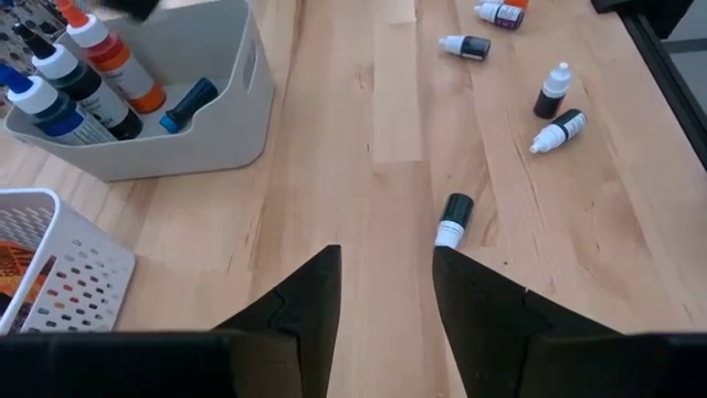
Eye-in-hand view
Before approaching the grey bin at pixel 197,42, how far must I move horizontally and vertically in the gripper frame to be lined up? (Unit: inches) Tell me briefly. You'd move 6.7 inches to the left and 3.3 inches up.
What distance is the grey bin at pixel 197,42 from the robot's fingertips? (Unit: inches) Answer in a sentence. Distance from the claw tips to the grey bin at pixel 197,42 is estimated at 13.7 inches.
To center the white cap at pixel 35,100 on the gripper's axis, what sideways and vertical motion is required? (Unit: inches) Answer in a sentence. It's 10.1 inches to the left and 1.4 inches up in the gripper's frame.
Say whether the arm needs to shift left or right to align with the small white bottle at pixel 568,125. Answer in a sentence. Aligning the TCP with the small white bottle at pixel 568,125 requires a shift to the right.
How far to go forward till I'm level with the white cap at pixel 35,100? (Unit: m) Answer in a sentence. The axial distance from the jaws to the white cap at pixel 35,100 is 0.183 meters.
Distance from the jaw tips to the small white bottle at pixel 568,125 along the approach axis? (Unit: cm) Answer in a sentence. For the fingertips to be even with the small white bottle at pixel 568,125, the arm must advance 18.2 centimeters.
